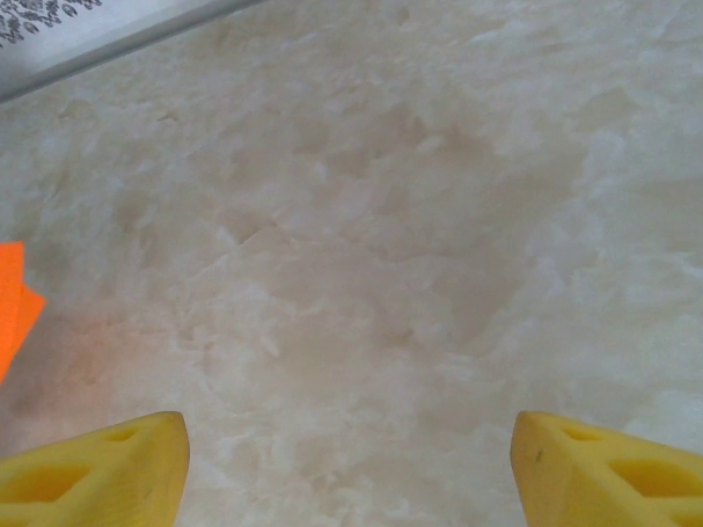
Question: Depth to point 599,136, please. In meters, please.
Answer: ~0.265 meters

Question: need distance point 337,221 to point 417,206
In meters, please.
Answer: ~0.055 meters

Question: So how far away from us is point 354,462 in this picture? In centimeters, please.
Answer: ~24.3 centimeters

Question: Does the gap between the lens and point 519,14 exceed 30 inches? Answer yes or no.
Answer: no

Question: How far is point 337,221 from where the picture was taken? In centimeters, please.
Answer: ~30.7 centimeters

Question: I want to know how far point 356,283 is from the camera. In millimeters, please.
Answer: ~285 millimeters

